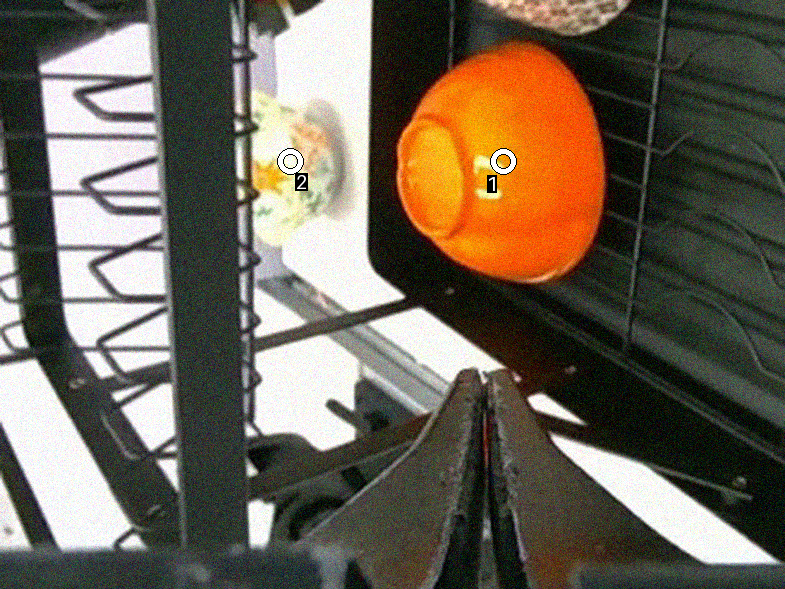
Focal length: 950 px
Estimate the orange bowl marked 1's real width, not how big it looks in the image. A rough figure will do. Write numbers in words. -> one hundred four millimetres
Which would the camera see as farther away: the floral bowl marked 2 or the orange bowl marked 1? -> the floral bowl
